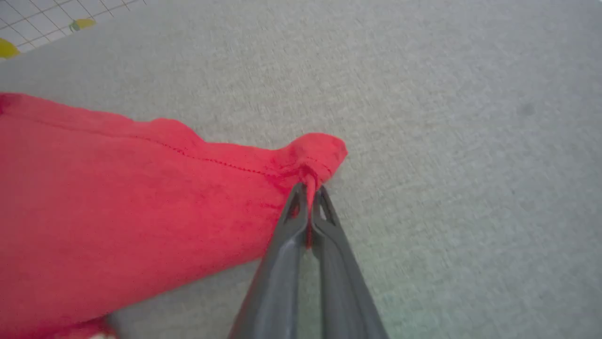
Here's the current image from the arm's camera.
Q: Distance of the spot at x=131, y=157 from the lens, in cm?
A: approx. 12.2 cm
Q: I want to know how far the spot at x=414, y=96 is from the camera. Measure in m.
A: approx. 0.132 m
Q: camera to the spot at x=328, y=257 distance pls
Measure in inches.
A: approx. 2.7 in
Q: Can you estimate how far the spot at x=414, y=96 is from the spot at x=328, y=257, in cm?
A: approx. 10.9 cm
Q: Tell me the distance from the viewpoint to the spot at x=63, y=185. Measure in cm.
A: approx. 11.8 cm
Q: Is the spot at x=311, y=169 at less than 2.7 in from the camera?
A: no
